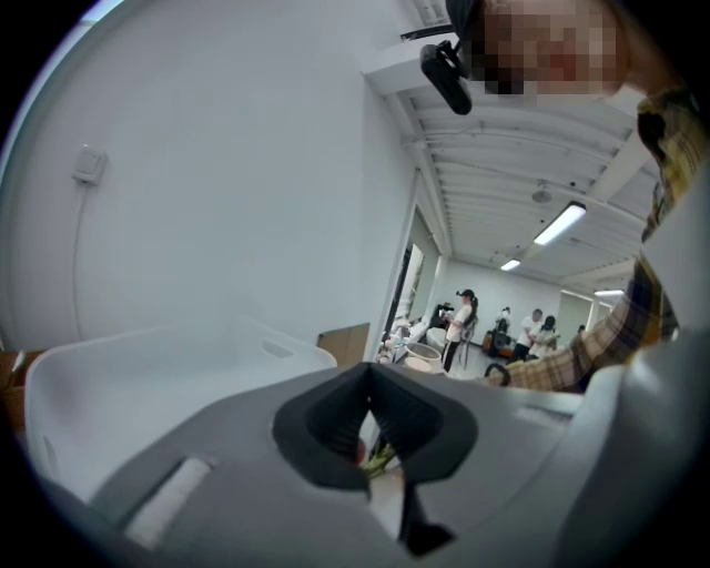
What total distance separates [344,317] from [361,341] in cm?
36.3

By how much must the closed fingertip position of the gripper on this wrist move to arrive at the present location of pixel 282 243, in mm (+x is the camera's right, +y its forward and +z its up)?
(-343, 550, 222)

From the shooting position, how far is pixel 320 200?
757 mm

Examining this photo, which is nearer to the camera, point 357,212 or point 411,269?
point 357,212

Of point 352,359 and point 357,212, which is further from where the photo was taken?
point 352,359

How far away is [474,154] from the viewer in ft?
4.188

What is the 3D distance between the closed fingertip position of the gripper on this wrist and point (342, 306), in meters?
1.037

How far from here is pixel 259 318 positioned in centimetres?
64.4

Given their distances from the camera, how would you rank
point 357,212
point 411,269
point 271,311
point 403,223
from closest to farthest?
point 271,311 → point 357,212 → point 403,223 → point 411,269

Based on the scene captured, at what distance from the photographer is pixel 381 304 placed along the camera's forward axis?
1.693m

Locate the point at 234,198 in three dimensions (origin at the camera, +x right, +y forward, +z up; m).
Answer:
(-0.434, 0.455, 0.293)

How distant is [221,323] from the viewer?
1.680ft

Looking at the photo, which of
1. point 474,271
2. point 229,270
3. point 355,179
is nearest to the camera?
point 229,270

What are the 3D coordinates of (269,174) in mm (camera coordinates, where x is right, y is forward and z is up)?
(-352, 524, 415)

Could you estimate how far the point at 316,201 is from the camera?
74.3cm

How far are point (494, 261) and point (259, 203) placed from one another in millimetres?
5693

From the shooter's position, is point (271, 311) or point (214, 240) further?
point (271, 311)

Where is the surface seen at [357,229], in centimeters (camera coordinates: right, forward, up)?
(-2.2, 106.4, 35.6)

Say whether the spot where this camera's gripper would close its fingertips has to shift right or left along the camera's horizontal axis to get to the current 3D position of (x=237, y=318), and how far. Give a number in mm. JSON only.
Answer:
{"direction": "left", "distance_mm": 491}

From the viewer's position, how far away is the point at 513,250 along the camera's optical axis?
303.5 centimetres

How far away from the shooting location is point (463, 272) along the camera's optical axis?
4864 mm

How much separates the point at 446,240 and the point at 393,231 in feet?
8.793

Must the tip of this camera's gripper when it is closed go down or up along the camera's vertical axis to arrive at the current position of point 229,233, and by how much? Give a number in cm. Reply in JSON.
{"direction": "up", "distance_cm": 22.5}

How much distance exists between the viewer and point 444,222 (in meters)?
2.788

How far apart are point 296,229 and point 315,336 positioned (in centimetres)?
62.5

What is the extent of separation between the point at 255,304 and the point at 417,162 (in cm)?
192.5

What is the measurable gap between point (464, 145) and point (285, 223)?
184.6 cm
